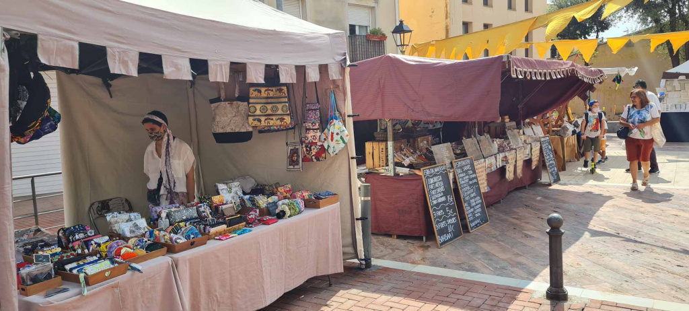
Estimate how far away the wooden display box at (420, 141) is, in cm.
762.9
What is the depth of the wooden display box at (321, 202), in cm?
513.7
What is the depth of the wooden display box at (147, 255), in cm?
349.0
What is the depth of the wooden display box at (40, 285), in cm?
294.1
